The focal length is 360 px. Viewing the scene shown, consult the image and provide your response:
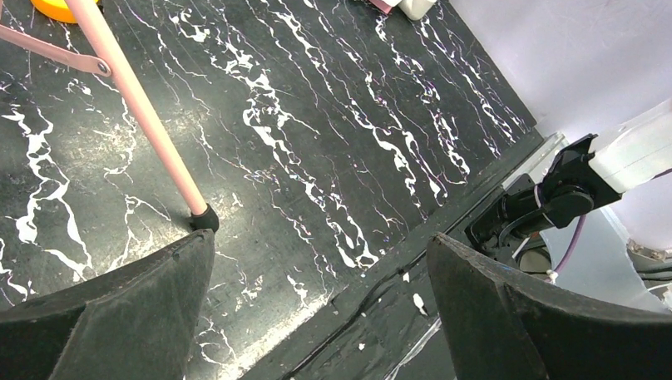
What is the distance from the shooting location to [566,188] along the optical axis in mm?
425

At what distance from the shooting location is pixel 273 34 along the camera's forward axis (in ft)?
1.48

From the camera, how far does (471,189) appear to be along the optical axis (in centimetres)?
52.5

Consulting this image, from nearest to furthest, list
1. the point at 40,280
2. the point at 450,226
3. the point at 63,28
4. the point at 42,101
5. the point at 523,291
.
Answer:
the point at 523,291
the point at 40,280
the point at 42,101
the point at 63,28
the point at 450,226

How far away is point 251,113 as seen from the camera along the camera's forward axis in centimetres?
39.0

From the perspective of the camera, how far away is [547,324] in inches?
2.80

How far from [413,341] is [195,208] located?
26.2 cm

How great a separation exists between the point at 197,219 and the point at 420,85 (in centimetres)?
40.5

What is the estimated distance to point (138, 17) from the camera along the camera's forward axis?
0.37 m

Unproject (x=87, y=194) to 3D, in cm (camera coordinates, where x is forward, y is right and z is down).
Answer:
(28.3, -20.2, 0.3)

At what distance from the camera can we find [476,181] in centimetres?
53.6

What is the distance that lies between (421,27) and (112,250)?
22.66 inches

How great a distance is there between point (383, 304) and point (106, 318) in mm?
338

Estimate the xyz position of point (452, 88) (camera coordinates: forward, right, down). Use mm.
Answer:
(601, 193, -167)

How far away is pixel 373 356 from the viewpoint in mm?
353

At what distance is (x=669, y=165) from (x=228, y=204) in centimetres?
43.5

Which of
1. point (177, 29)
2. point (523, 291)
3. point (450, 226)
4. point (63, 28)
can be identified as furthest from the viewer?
point (450, 226)

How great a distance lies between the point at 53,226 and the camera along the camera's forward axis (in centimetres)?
26.4

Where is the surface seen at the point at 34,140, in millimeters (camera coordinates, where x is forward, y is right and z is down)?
(279, -242, -39)

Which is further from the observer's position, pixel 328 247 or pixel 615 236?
pixel 615 236

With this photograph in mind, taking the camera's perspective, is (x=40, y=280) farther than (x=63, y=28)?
No

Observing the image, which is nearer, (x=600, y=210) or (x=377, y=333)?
(x=377, y=333)

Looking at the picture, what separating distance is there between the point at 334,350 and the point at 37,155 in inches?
11.97
